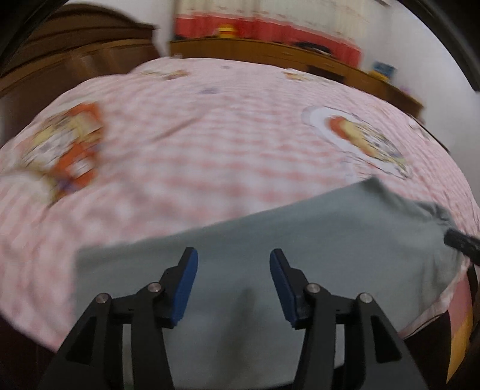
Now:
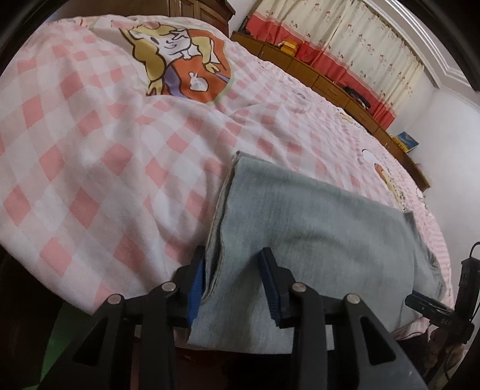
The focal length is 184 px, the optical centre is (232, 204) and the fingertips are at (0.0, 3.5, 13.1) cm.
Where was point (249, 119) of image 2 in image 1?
[112, 185]
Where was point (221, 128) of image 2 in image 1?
[77, 222]
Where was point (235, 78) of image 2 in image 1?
[108, 138]
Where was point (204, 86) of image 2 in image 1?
[85, 167]
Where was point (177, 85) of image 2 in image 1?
[67, 181]
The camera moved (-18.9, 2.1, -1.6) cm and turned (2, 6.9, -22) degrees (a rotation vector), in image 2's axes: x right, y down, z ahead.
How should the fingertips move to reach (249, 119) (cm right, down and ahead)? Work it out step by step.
In image 1: (112, 185)
Lens distortion: too large to triangulate
Estimated depth ≈ 20.8 cm
Right of the camera ≈ 2.0 cm
Down from the camera ≈ -10.5 cm
From the fingertips = (right, down, depth) - fingertips = (2.0, -10.5, 20.8) - (0.0, 3.5, 13.1) = (2.0, -14.0, 7.7) cm
If I closed now, would that point be between the fingertips? no
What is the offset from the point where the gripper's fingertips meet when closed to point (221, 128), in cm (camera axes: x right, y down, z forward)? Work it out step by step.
In image 1: (77, 222)
Lens distortion: too large to triangulate
Estimated depth ≈ 15.7 cm
Right of the camera ≈ -1.0 cm
Down from the camera ≈ -6.9 cm
From the fingertips = (right, down, depth) - fingertips = (-1.0, -6.9, 15.7) - (0.0, 3.5, 13.1) = (-1.0, -10.4, 2.6) cm
If I closed now, would that point be between the fingertips? no
